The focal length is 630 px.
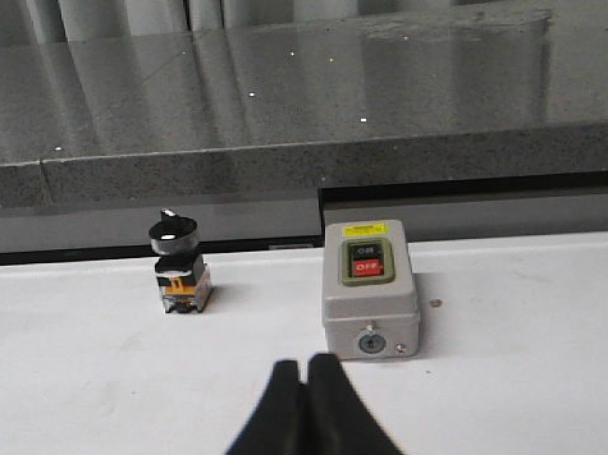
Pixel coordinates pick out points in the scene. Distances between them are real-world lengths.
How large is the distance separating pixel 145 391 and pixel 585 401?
0.844 ft

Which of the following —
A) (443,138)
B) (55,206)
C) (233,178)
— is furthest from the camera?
(55,206)

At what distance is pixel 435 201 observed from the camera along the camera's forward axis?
1.689ft

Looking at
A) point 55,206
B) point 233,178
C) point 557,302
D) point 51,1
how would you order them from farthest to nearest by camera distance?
point 51,1, point 55,206, point 233,178, point 557,302

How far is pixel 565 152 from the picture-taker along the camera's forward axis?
47.2 cm

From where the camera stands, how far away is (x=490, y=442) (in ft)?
1.078

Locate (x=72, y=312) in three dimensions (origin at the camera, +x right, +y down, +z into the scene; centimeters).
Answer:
(-17.8, 6.5, 48.4)

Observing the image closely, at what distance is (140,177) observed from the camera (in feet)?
1.676

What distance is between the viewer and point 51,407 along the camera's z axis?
0.389 meters

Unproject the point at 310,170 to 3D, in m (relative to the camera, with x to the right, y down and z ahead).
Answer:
(0.005, -0.045, 0.497)

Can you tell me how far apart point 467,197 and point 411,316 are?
0.171 m

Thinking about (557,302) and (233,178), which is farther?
(233,178)

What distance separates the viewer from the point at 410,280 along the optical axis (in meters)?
0.383

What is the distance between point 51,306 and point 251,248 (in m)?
0.168

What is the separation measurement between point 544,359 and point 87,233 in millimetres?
385

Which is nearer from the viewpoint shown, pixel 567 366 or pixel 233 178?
pixel 567 366

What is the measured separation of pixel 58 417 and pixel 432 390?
0.223 meters

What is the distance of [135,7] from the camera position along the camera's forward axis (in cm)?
107.5

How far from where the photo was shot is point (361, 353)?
0.391m

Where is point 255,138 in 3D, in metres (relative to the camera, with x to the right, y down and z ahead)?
(-0.040, -0.072, 0.513)

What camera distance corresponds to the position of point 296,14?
1107 mm

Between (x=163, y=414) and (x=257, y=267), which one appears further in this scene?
(x=257, y=267)

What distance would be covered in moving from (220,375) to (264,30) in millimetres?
714
